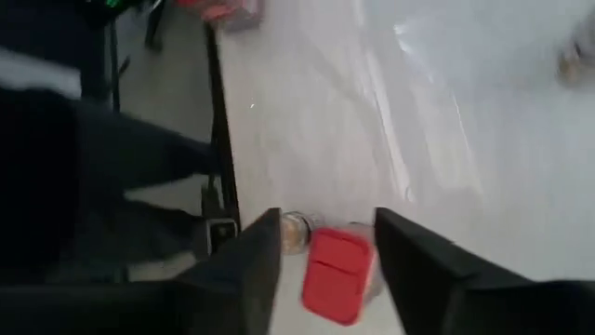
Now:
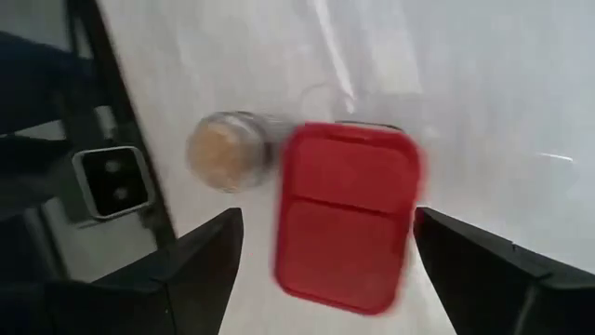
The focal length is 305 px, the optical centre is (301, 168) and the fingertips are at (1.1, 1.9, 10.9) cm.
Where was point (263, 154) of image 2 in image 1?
[306, 236]
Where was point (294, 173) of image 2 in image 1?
[318, 249]
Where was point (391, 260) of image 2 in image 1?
[355, 297]
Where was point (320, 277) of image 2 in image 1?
[324, 302]
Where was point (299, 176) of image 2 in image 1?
[320, 250]
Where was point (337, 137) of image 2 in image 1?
[334, 236]
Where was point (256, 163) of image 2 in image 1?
[302, 240]
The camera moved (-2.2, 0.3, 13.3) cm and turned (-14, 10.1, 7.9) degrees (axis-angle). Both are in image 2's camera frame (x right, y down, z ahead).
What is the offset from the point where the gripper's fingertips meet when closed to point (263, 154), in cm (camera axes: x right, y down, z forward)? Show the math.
Same point in image 1: (306, 236)
Lens distortion: small
Corrected for the turn = (306, 236) rotated by (14, -10.1, -7.9) degrees = (256, 163)
Parallax in y = 163 − 154 = 9 px, too small to triangulate
Estimated depth ≈ 14.9 cm
Right of the camera = (x − centre x) × depth / focal length = (263 − 301) × 14.9 / 305 = -1.9 cm
Down from the camera = (y − centre y) × depth / focal length = (154 − 168) × 14.9 / 305 = -0.7 cm
From the fingertips = (right, down, depth) − fingertips = (-1.9, -0.7, 14.9) − (1.1, 1.9, 10.9) = (-3.0, -2.6, 4.0) cm
Is that point where the fingertips would close? no
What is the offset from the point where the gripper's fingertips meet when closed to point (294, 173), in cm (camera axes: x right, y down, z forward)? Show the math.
Same point in image 1: (318, 249)
Lens distortion: small
Corrected for the turn = (318, 249) rotated by (14, -10.1, -7.9) degrees = (270, 174)
Parallax in x = 270 − 294 = -24 px
Pixels from centre = 270 − 301 = -31 px
Depth = (focal length × move right − pixels from centre × move ahead) / parallax = (305 × (-2.2) − (-31) × 13.3) / (-24) = (-671 − (-412.3)) / (-24) = -258.7 / (-24) = 10.8 cm
Right of the camera = (x − centre x) × depth / focal length = (294 − 301) × 10.8 / 305 = -0.2 cm
Down from the camera = (y − centre y) × depth / focal length = (173 − 168) × 10.8 / 305 = 0.2 cm
From the fingertips = (right, down, depth) − fingertips = (-0.2, 0.2, 10.8) − (1.1, 1.9, 10.9) = (-1.3, -1.7, -0.1) cm
Is that point where the fingertips would close? maybe
